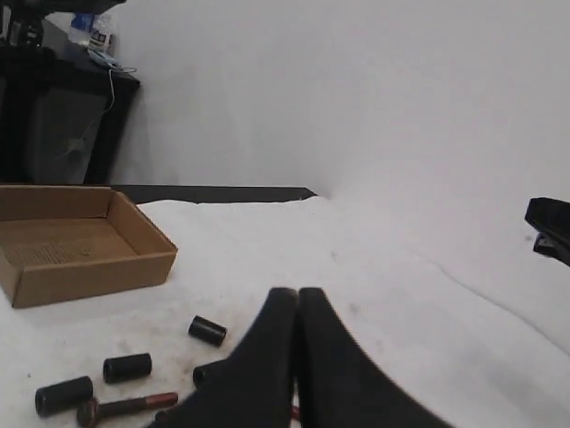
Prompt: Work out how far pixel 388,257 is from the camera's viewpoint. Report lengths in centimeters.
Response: around 81.6cm

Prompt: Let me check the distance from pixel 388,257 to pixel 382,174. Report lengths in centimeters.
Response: around 17.2cm

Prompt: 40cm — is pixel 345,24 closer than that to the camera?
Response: no

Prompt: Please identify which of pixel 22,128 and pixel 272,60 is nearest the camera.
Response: pixel 272,60

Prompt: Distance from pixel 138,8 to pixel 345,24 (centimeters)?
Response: around 78.0cm

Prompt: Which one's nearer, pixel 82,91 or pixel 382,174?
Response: pixel 382,174

